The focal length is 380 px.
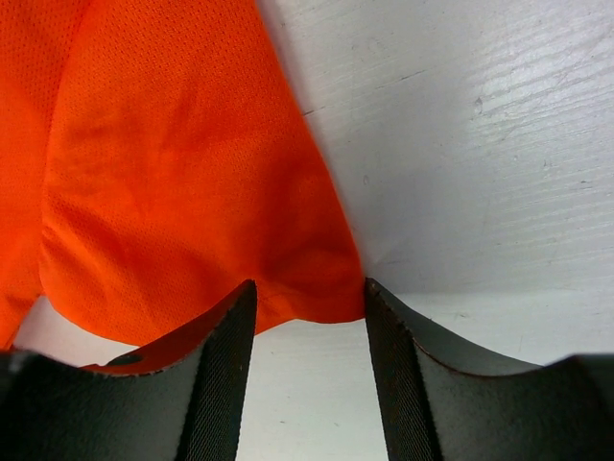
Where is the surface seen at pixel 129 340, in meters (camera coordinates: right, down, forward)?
(-0.088, 0.049, 0.178)

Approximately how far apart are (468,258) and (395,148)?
0.048 meters

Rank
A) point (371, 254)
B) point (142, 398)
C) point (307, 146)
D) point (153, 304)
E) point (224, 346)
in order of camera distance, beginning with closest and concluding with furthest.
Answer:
1. point (142, 398)
2. point (224, 346)
3. point (307, 146)
4. point (371, 254)
5. point (153, 304)

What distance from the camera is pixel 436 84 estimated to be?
10.3 cm

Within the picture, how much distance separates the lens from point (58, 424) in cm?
4.0

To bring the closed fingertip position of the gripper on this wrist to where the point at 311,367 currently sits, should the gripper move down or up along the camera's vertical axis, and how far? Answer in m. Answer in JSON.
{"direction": "down", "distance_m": 0.046}

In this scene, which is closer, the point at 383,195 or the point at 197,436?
the point at 197,436

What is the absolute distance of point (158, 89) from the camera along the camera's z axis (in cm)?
11.6

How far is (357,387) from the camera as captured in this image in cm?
18.7

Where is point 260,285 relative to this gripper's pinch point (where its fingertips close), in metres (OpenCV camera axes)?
(-0.020, 0.002, 0.002)

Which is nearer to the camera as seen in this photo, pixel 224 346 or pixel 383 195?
pixel 224 346

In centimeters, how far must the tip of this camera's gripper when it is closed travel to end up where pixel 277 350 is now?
5.2

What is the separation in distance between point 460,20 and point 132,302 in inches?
6.27

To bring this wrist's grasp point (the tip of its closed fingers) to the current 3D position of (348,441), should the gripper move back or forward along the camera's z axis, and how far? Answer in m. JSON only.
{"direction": "forward", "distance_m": 0.067}

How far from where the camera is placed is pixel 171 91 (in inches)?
4.53

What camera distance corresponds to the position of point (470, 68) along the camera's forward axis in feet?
0.326

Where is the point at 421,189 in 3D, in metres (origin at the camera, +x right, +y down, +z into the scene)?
(0.034, -0.015, 0.121)

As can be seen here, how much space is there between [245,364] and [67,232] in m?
0.095

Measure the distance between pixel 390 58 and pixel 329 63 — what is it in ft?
0.056

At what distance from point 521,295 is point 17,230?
21.2 cm

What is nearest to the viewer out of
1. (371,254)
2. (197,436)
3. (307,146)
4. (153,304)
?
(197,436)

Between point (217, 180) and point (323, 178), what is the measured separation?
0.121ft

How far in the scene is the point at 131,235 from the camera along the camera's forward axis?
15.2 centimetres

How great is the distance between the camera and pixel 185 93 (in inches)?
4.51

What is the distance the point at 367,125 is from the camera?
114 mm

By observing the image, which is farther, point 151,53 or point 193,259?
point 193,259

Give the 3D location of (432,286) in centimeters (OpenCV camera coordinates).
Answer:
(4.4, 1.9, 14.2)
